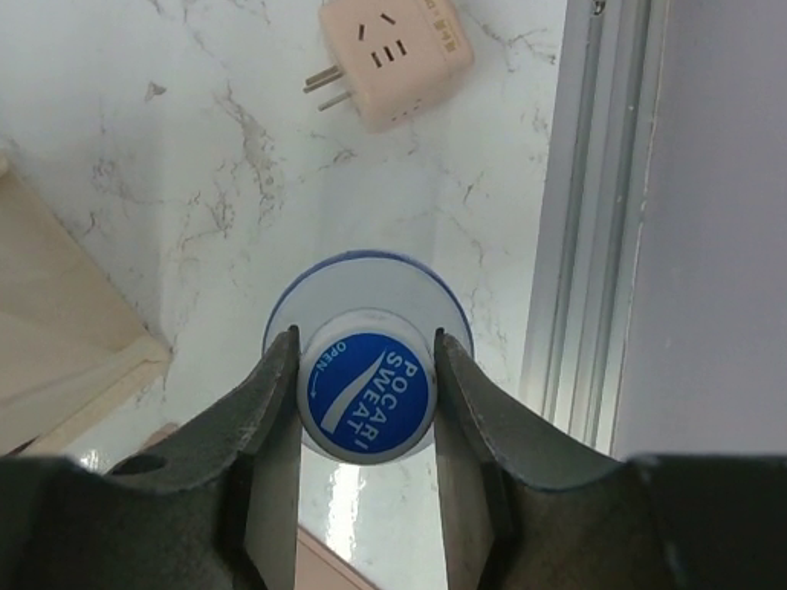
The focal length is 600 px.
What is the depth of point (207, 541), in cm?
6.1
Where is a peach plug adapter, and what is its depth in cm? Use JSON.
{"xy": [401, 51], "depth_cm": 27.3}
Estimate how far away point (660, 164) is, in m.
0.366
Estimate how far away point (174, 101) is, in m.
0.329
